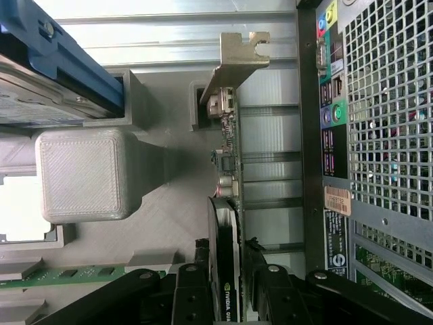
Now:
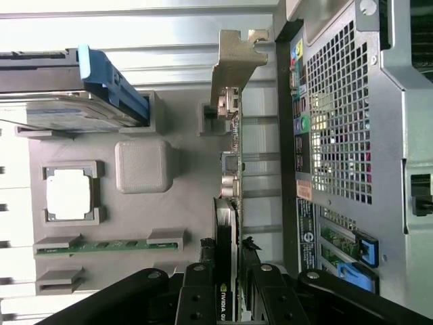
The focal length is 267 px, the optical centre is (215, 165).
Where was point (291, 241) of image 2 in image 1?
[315, 267]
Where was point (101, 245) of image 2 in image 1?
[66, 274]
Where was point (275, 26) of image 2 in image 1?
out of view
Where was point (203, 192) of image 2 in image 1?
[200, 203]
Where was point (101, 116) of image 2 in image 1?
[42, 98]
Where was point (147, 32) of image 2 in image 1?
out of view
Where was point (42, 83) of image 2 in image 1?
out of view
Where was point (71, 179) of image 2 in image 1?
[25, 188]
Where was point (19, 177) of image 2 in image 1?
out of view
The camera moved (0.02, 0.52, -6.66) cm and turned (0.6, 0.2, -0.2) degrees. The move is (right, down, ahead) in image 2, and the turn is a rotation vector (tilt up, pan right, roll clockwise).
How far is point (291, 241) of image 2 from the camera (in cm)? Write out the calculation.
Same point in image 1: (315, 267)
Lens distortion: small
Corrected for the turn = (315, 267) rotated by (-0.6, -0.2, 0.2) degrees = (314, 270)
Parallax in y = 270 - 241 = 29 px
Pixels from centre = 270 - 165 = 105 px
Depth = (focal length × move down - pixels from centre × move ahead) / parallax = (267 × 0.52 - 105 × (-6.66)) / 29 = (138.84 - (-699.3)) / 29 = 838.14 / 29 = 28.9 cm
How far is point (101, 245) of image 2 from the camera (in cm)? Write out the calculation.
Same point in image 1: (66, 274)
Lens distortion: small
Corrected for the turn = (66, 274) rotated by (-0.6, -0.2, 0.2) degrees = (64, 277)
Parallax in x = 64 - 101 = -37 px
Pixels from centre = 64 - 215 = -151 px
Depth = (focal length × move right - pixels from centre × move ahead) / parallax = (267 × 0.02 - (-151) × (-6.66)) / (-37) = (5.34 - 1005.66) / (-37) = -1000.32 / (-37) = 27.0 cm
